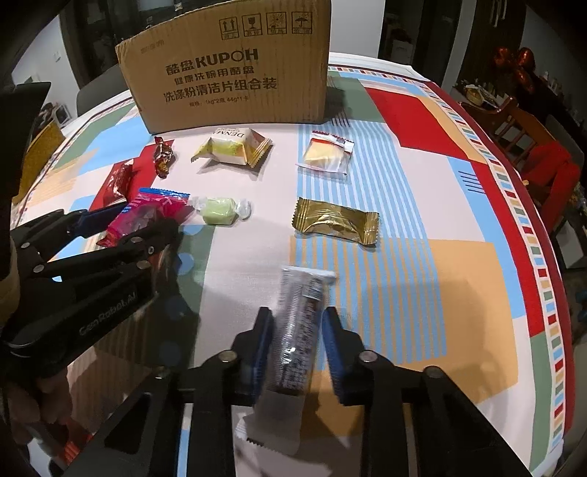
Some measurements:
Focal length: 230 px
camera distance: the surface at column 228, row 113 less than the surface at column 461, row 195? Reply YES or NO.

NO

What is the distance between the camera and the surface at column 221, row 103? A rough figure will do.

0.20 metres

Depth-wise, which is further back, the surface at column 204, row 148 or the surface at column 372, row 357?

The surface at column 204, row 148

